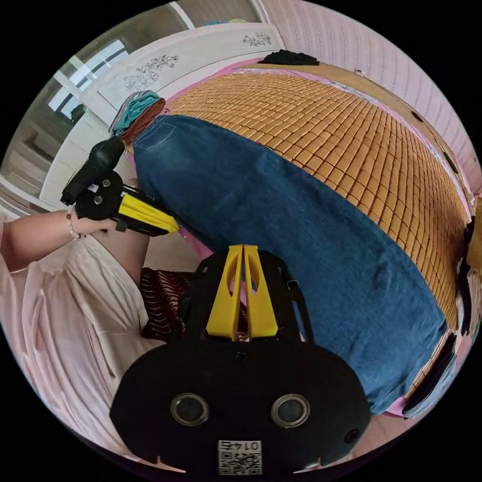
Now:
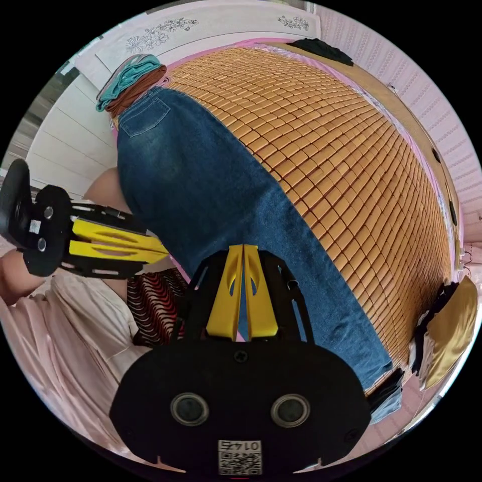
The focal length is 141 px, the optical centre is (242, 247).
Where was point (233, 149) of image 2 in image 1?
[232, 140]
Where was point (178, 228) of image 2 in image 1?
[193, 198]
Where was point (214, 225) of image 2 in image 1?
[223, 188]
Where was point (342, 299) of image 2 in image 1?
[369, 231]
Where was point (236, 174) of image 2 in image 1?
[237, 152]
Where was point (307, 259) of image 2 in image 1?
[314, 197]
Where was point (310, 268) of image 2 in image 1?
[320, 205]
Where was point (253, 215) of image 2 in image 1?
[255, 173]
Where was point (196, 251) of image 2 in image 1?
[208, 211]
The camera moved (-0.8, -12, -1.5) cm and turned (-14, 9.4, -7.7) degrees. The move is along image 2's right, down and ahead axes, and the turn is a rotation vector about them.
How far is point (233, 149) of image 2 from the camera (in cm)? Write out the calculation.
In image 1: (232, 140)
Lens distortion: too large to triangulate
Depth ≈ 19.2 cm
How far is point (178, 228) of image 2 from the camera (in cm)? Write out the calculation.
In image 1: (193, 198)
Lens distortion: small
Corrected for the turn = (193, 198) rotated by (14, -9.4, 7.7) degrees = (167, 139)
Parallax in y = 139 - 228 = -89 px
Pixels from centre = 139 - 247 = -108 px
Depth = (focal length · move down - pixels from centre · move ahead) / parallax = (141 · (-12) - (-108) · (-1.5)) / (-89) = (-1692 - 162) / (-89) = -1854 / (-89) = 20.8 cm
